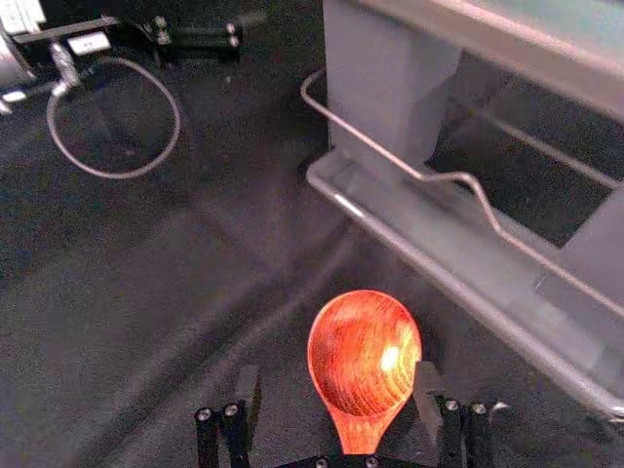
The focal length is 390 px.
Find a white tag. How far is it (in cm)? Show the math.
Location: (89, 43)
Endpoints: (71, 48), (108, 39)
Size in the image = sqrt((108 - 71)**2 + (48 - 39)**2) = 38 px
Actual size ~ 2.2 cm
Distance = focal length * actual size / size in the image = 390 * 2.2 / 38 = 22.6 cm
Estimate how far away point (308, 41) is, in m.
0.383
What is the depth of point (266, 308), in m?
0.252
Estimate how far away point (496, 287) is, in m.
0.232
